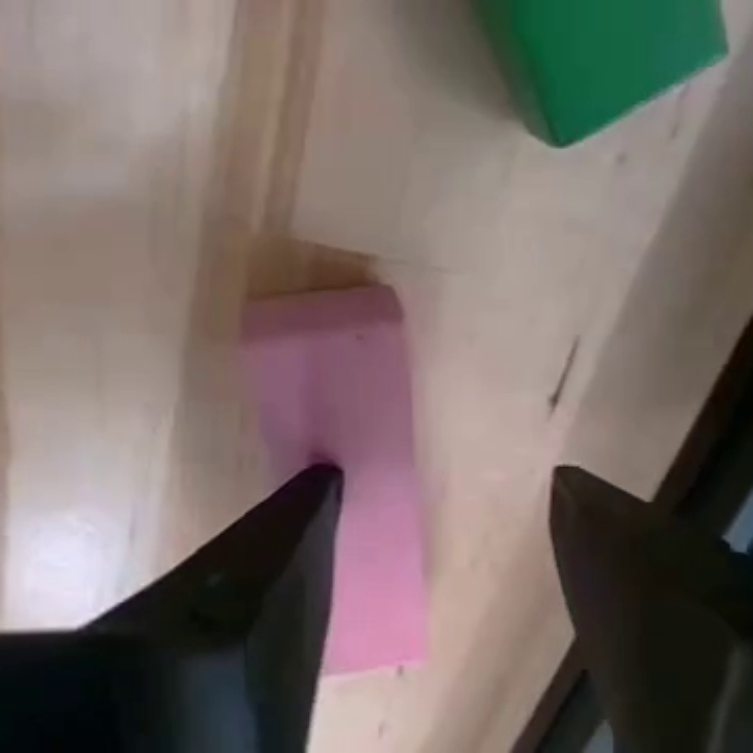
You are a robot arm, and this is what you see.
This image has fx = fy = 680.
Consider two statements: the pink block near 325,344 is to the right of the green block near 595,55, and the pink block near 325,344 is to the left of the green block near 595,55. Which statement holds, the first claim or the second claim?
the second claim
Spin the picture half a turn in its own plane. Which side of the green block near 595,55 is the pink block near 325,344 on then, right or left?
right
